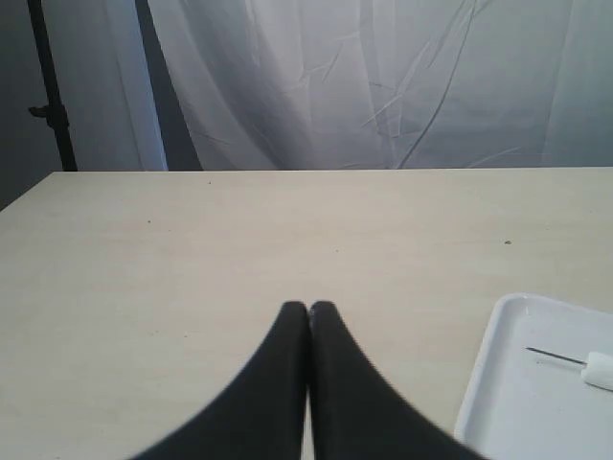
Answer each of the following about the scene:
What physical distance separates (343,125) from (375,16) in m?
0.180

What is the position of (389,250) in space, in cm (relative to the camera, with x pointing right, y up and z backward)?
(8.9, -4.5, -49.8)

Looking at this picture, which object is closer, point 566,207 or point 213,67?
point 566,207

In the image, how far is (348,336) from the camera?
0.096 meters

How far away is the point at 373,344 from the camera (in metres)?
0.379

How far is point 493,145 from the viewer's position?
799mm

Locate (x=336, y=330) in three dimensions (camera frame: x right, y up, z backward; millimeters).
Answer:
(7, -26, -99)

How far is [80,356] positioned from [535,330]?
1.201 ft

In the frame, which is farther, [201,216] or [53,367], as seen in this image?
[201,216]

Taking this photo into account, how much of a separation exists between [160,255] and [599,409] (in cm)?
40.7

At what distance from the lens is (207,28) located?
82.1 cm

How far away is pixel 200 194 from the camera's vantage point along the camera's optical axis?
0.636 metres

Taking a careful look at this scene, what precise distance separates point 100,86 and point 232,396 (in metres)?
1.087

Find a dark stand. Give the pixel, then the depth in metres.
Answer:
(49,87), 0.750 metres

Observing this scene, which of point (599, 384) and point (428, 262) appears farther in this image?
point (428, 262)

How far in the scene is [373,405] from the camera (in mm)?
73

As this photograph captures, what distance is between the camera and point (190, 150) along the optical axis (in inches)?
41.05

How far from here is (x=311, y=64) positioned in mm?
779
